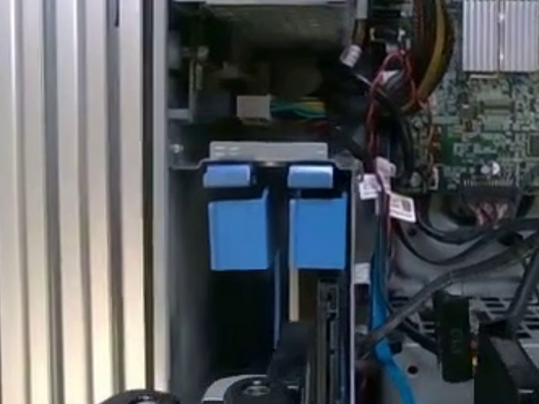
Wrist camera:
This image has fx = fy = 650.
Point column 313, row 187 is 15 cm above the table.
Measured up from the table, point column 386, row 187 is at 7 cm.
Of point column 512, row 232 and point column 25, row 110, point column 512, row 232 is higher.
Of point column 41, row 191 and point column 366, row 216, point column 41, row 191 is lower.
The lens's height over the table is 39 cm.
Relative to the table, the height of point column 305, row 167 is 15 cm.
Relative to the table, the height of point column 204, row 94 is 13 cm.
